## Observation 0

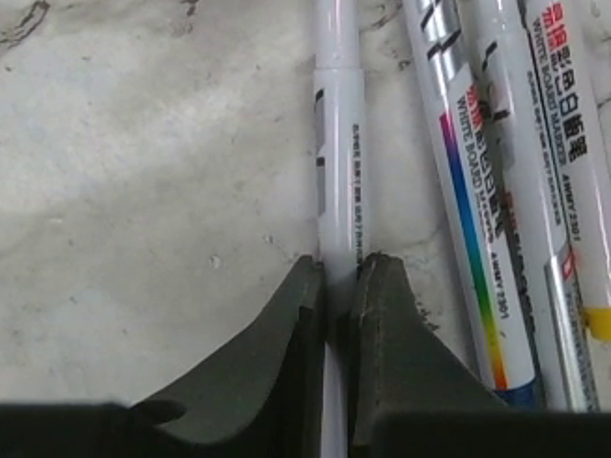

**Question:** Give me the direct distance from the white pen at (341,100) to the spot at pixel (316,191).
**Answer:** 21 mm

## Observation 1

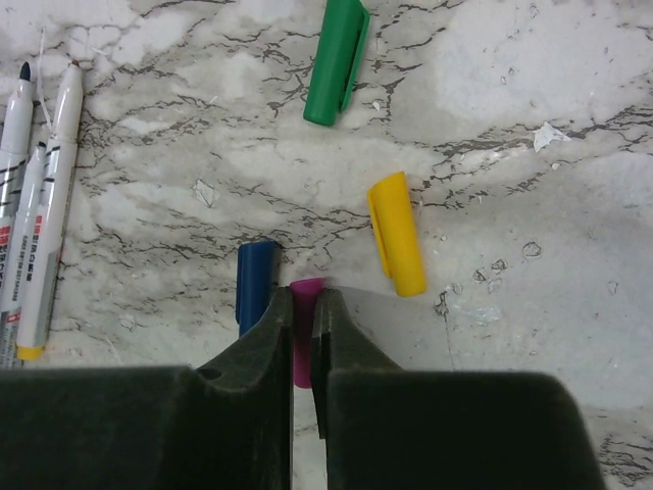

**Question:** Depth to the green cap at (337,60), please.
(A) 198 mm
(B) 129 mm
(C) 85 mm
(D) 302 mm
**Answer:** (B) 129 mm

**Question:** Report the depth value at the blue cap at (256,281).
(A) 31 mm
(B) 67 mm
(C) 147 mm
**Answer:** (C) 147 mm

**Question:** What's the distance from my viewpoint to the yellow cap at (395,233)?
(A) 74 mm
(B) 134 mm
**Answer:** (B) 134 mm

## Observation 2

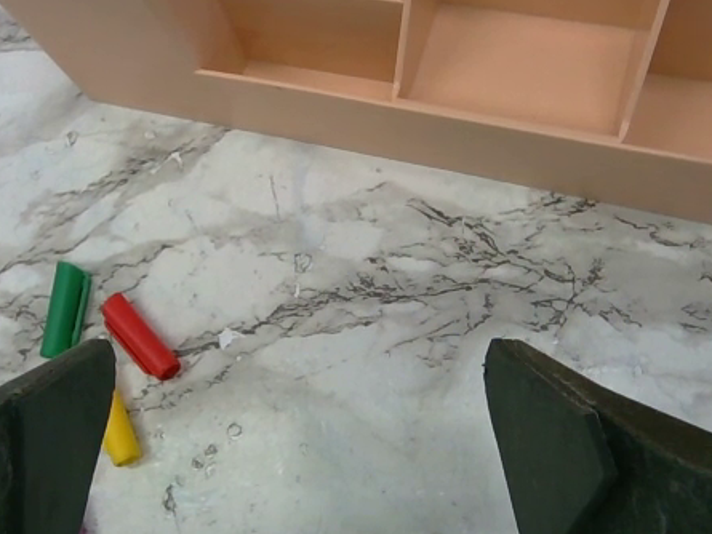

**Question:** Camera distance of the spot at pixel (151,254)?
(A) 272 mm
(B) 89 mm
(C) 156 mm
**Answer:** (A) 272 mm

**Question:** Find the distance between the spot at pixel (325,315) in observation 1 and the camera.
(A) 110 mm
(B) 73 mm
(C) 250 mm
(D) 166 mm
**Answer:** (A) 110 mm

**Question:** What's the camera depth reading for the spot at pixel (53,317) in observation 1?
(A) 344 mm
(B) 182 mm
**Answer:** (B) 182 mm

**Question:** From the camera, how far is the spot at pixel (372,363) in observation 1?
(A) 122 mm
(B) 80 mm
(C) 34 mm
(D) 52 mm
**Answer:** (B) 80 mm

